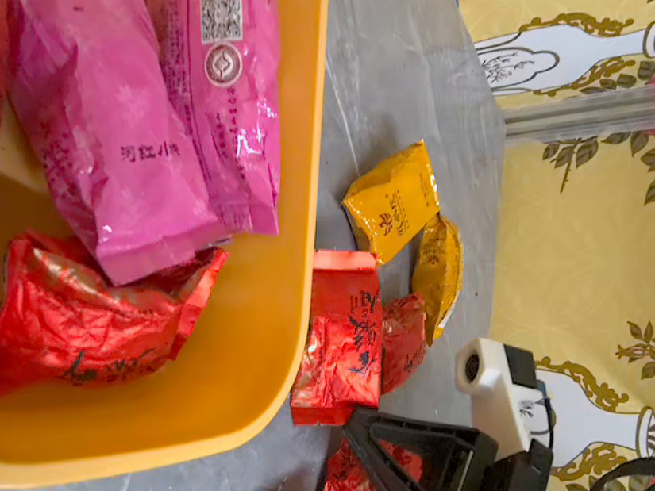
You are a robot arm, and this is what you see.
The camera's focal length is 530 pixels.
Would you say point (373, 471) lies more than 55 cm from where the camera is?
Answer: No
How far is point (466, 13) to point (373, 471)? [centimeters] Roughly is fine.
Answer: 59 cm
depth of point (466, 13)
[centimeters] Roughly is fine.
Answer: 71 cm
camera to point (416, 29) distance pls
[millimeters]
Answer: 535 mm
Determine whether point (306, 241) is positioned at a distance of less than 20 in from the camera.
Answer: Yes
